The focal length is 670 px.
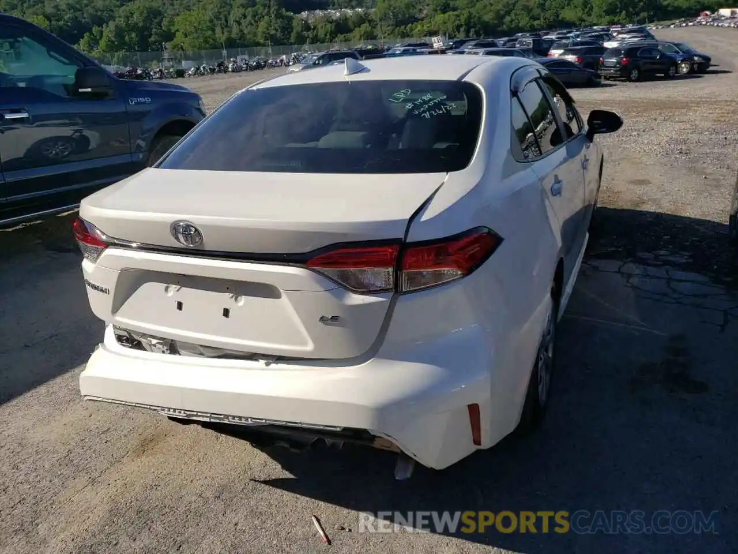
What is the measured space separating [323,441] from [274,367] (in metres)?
0.39

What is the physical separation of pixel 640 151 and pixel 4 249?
8.57 metres

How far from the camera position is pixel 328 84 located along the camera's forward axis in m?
3.39

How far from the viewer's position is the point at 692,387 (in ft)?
11.7

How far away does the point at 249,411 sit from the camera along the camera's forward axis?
7.82 ft

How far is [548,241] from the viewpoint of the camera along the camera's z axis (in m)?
3.01

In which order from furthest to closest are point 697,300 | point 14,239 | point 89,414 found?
point 14,239
point 697,300
point 89,414

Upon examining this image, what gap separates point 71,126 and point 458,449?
506 cm

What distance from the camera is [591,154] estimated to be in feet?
15.4

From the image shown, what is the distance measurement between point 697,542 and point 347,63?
8.85 ft

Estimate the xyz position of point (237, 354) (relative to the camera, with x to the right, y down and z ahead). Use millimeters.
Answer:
(-487, 288, 2494)

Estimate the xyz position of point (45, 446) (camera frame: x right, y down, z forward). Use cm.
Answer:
(-158, 83, 329)

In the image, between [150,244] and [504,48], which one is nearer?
[150,244]

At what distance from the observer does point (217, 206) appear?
239cm

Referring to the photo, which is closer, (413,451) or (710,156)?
(413,451)

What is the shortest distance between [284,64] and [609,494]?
210 feet

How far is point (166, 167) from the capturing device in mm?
3115

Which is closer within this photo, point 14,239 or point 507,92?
point 507,92

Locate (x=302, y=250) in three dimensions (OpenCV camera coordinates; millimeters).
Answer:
(-218, -87, 2219)

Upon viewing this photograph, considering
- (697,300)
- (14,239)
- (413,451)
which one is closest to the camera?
(413,451)

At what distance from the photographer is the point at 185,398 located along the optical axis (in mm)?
2477

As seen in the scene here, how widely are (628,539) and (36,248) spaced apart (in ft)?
18.9

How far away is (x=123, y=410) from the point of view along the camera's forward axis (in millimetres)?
3570
